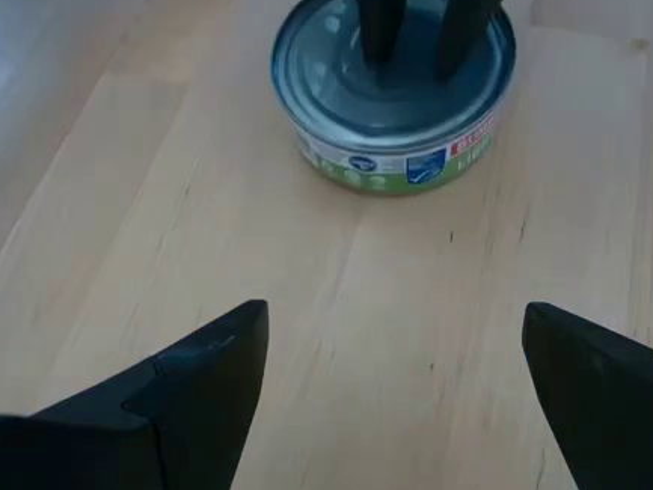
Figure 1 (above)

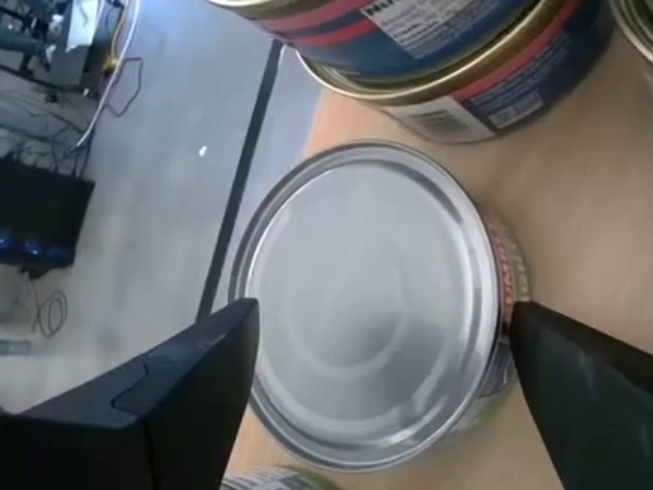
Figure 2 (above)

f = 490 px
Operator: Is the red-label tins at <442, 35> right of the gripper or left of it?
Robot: Right
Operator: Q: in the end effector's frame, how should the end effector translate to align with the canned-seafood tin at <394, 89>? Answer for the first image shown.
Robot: Right by 0.7cm and up by 4.7cm
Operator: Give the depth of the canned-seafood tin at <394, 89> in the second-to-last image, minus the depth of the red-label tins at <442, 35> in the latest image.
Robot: 6.3cm
